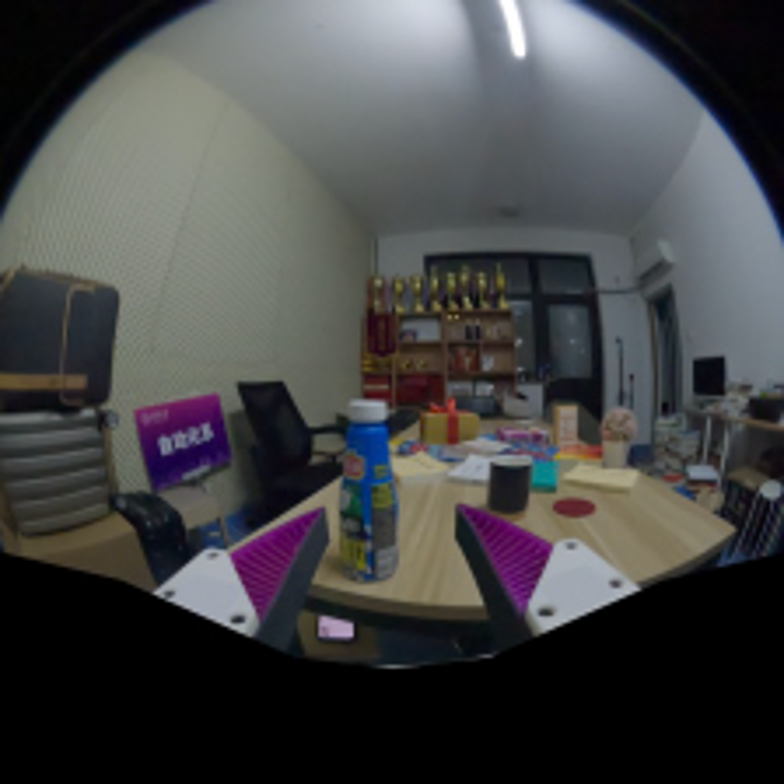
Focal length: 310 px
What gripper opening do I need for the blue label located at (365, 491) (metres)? 0.063 metres.
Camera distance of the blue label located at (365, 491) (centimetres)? 32.2 centimetres.
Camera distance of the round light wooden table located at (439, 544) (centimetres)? 41.5 centimetres.
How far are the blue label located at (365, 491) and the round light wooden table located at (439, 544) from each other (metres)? 0.181 metres.
